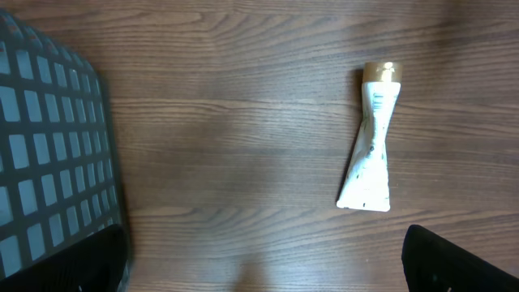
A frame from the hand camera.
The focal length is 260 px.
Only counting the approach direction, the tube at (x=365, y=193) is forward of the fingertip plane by 9.3 inches.
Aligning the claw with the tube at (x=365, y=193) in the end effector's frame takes 5.9 inches right and 6.0 inches down.
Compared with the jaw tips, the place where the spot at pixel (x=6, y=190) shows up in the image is higher.
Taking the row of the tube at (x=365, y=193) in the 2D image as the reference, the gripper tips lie below it.
